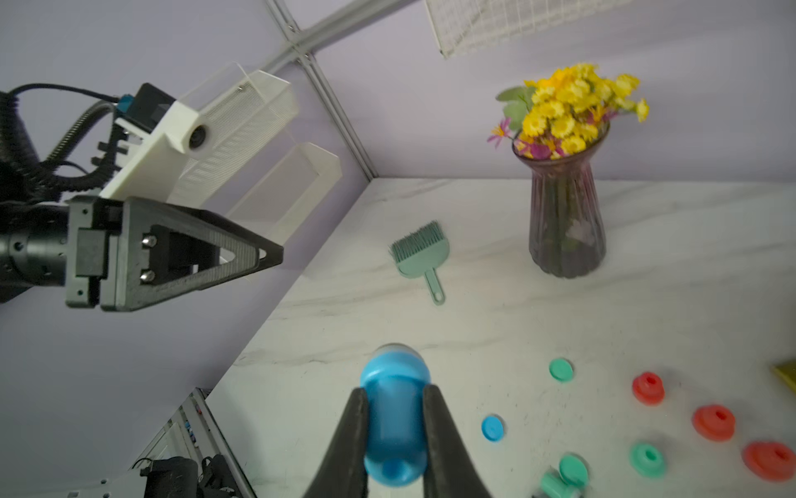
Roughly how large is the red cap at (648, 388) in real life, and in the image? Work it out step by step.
True size: about 3.6 cm
Edges: (641, 374), (656, 404)
Apparent size = sqrt((656 - 641)^2 + (404 - 374)^2) = 34 px
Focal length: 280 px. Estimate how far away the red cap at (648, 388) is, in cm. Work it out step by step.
Depth = focal length * true size / apparent size = 280 * 3.6 / 34 = 29.6 cm
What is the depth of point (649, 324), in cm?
35.0
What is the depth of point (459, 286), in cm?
51.2
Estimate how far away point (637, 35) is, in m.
0.372
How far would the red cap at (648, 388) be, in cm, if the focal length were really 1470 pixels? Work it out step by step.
Depth = focal length * true size / apparent size = 1470 * 3.6 / 34 = 155.6 cm
